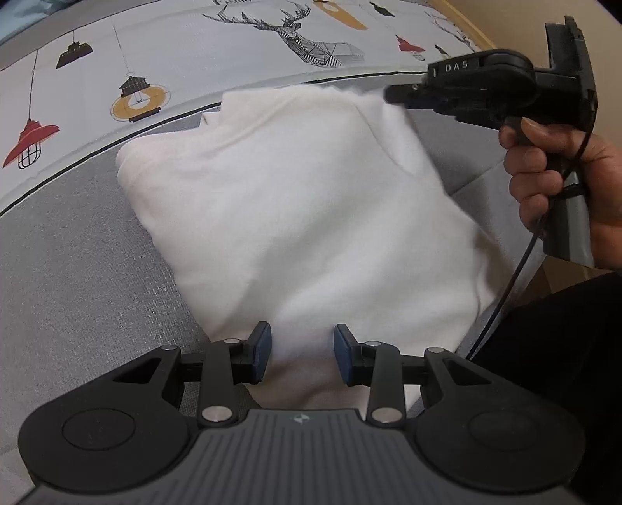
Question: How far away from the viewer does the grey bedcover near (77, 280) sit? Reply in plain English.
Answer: Its depth is about 15.6 centimetres.

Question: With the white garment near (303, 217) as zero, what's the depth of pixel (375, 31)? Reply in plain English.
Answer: By about 20.6 centimetres.

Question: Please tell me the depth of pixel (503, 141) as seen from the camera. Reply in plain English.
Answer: Roughly 17.1 centimetres.

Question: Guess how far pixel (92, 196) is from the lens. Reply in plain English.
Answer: About 17.2 centimetres.

